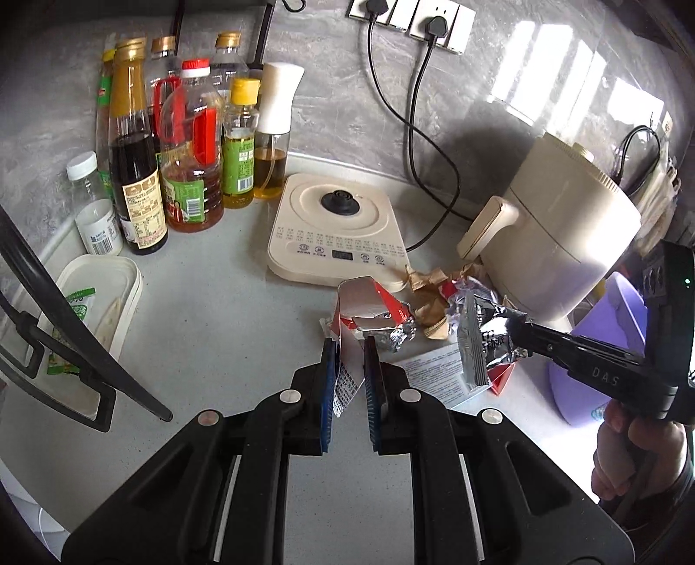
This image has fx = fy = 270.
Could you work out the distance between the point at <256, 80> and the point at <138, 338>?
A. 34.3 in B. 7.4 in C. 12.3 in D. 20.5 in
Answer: C. 12.3 in
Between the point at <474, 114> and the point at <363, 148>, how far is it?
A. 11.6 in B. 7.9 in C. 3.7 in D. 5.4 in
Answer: B. 7.9 in
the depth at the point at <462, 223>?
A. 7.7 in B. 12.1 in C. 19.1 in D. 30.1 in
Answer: C. 19.1 in
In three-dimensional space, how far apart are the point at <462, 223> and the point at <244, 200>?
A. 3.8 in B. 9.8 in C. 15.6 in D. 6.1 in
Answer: C. 15.6 in
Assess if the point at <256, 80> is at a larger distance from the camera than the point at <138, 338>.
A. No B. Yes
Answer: B. Yes
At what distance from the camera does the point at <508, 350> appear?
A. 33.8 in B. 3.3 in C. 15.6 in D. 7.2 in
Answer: D. 7.2 in
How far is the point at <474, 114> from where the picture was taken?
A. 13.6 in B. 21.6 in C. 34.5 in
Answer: A. 13.6 in
